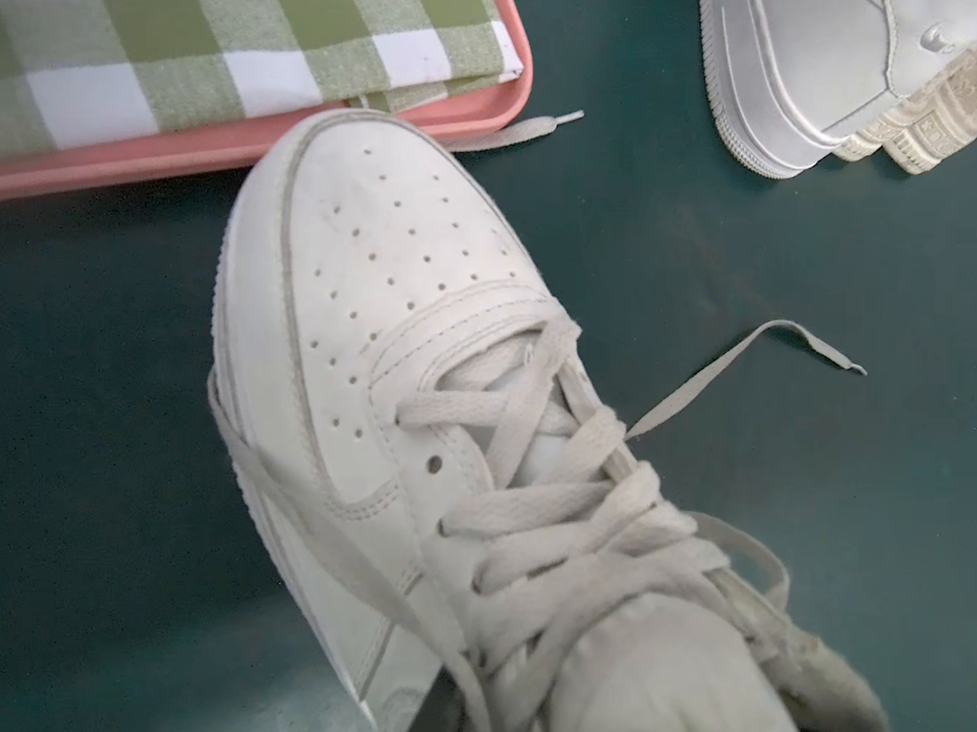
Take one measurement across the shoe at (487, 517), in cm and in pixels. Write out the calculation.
Actual span ≈ 8.3 cm
Edge pixels: (323, 648), (615, 416)
Span in the image = √((615 - 323)² + (648 - 416)²) = 373 px
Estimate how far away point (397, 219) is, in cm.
12.2
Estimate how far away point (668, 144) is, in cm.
24.4
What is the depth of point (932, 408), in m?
0.319
